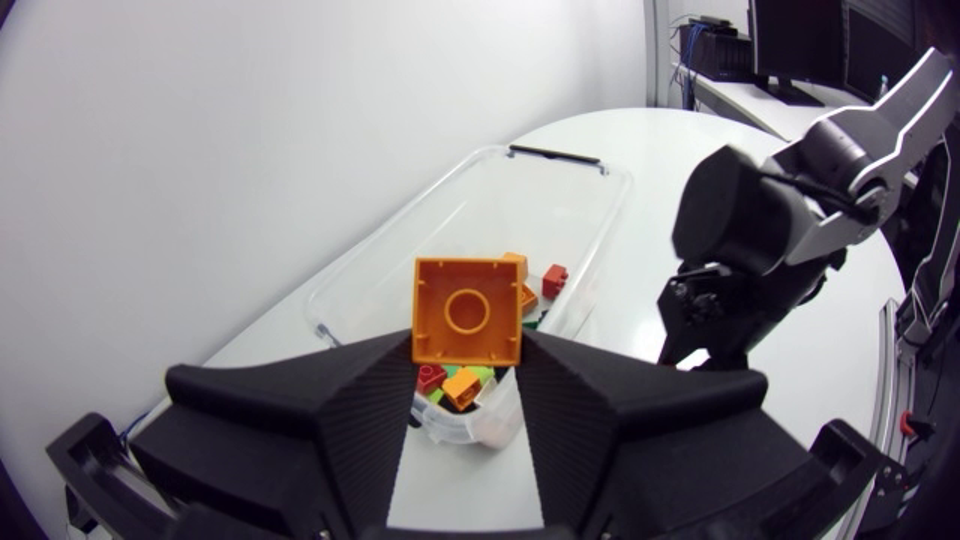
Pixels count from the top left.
Am I right that the orange duplo brick at (468, 290) is wider than 10 mm? yes
Where along the depth axis is the orange duplo brick at (468, 290), counting from the camera? roughly 100 mm
